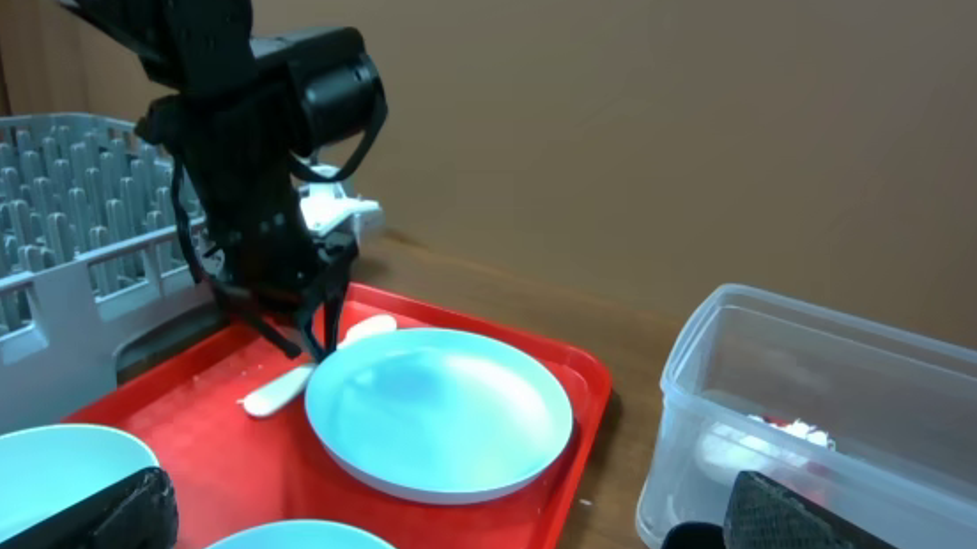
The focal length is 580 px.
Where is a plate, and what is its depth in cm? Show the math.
Location: (439, 409)
Edge pixels: (308, 416), (572, 416)
Span in pixels = 572 − 308 = 264 px
Actual span ≈ 18.0 cm
Depth = focal length × actual span / span in pixels = 580 × 18.0 / 264 = 39.5 cm
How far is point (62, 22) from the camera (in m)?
0.87
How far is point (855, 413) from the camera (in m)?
0.40
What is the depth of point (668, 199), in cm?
56.6
